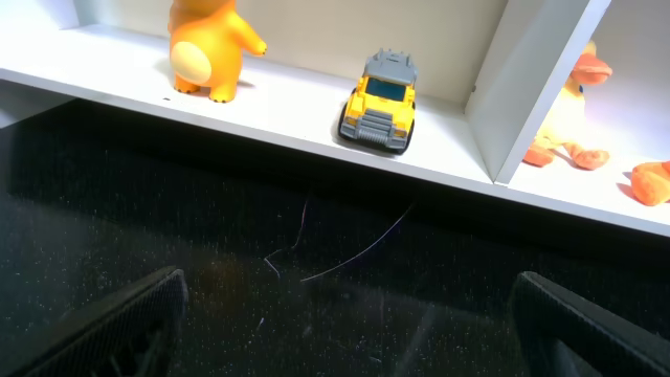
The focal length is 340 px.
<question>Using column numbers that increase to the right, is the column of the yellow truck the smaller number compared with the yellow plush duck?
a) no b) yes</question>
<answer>b)</answer>
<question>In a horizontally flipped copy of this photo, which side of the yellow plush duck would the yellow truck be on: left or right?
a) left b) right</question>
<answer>b)</answer>
